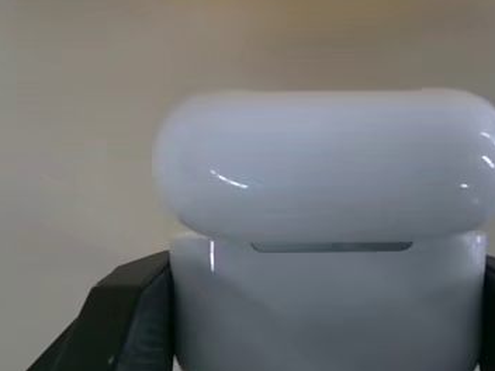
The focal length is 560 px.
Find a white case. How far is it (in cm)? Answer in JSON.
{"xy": [331, 259], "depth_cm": 8.3}
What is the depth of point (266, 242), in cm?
8.1
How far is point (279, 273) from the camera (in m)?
0.084
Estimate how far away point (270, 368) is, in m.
0.085
